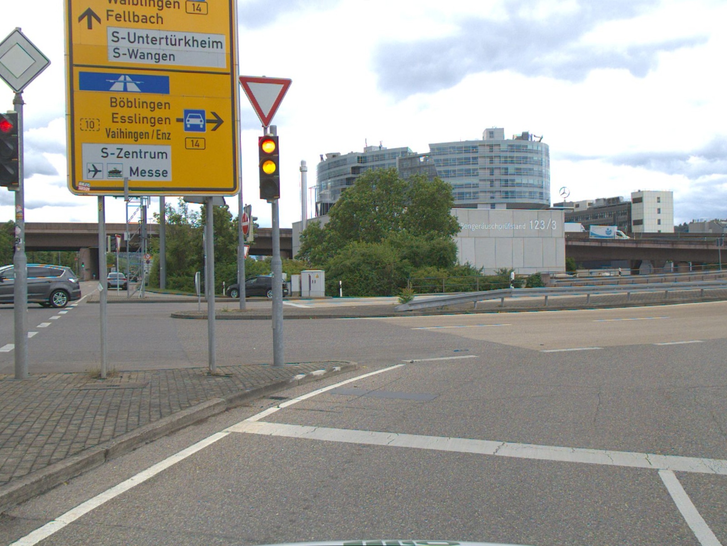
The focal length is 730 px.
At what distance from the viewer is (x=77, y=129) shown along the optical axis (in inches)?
380

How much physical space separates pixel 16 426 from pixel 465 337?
1170 cm

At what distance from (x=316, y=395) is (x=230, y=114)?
3961 mm

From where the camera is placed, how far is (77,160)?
9626mm

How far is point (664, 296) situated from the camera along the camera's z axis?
30.5 m

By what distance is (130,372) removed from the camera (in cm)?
1053

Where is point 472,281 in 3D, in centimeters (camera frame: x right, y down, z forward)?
(756, 56, 5106)

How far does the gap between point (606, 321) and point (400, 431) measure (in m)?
15.8

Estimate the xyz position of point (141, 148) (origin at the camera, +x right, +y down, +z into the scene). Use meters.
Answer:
(-3.00, -1.60, 9.89)

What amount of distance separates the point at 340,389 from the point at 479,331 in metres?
9.78

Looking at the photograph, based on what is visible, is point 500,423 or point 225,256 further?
point 225,256

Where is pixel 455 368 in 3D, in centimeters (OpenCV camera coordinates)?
(146, 144, 1169)

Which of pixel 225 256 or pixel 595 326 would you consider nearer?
pixel 595 326

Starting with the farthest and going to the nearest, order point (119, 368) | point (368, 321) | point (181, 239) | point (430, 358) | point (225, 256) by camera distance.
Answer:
point (181, 239) > point (225, 256) > point (368, 321) > point (430, 358) > point (119, 368)

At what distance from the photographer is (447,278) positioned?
166 feet

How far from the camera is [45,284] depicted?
28.7 m

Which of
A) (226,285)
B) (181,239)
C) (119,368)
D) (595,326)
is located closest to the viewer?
(119,368)

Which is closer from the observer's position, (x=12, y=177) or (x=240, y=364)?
(x=12, y=177)

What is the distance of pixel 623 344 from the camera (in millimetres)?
15270

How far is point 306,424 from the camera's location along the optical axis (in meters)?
7.30

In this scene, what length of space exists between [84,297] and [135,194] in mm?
21521

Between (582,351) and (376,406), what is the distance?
695cm

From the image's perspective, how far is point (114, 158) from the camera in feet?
32.1
